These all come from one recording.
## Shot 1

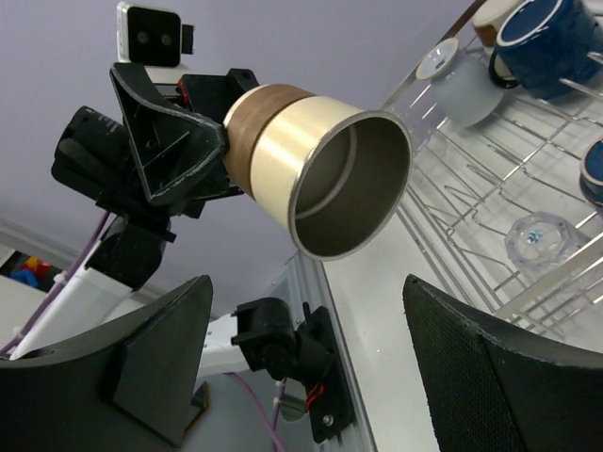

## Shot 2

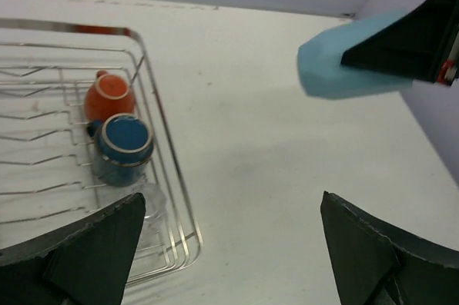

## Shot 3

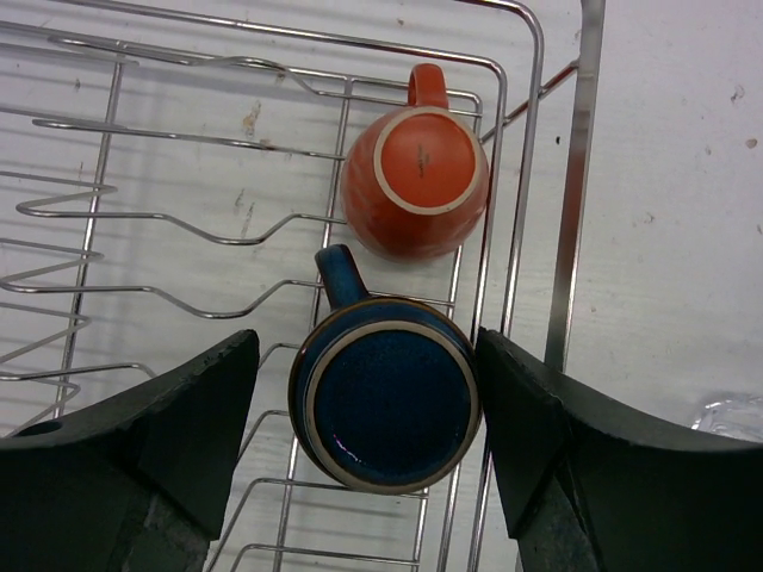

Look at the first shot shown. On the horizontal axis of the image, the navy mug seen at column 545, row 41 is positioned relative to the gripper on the right.
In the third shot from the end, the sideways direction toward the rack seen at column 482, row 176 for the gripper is right.
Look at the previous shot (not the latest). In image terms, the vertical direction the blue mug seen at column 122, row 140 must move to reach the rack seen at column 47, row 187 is down.
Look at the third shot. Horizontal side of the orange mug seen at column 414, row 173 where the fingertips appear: left
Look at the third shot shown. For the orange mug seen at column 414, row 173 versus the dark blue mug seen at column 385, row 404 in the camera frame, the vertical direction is up.
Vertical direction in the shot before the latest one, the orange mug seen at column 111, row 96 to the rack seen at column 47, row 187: down.
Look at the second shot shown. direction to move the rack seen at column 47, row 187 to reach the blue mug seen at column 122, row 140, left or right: right
